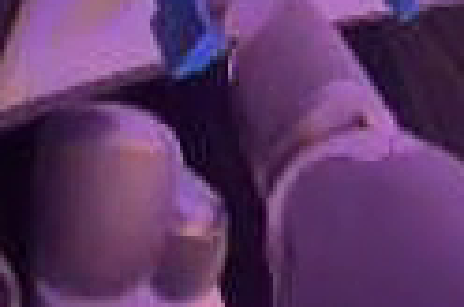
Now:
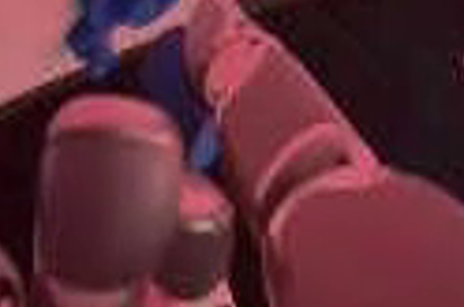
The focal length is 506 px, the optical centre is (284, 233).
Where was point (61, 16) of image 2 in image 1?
out of view
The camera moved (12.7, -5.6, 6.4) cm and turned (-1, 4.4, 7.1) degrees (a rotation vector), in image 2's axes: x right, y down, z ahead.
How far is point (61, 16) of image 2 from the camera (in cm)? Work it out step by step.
Same point in image 1: out of view, so can't triangulate
Depth by eye ≈ 20.4 cm
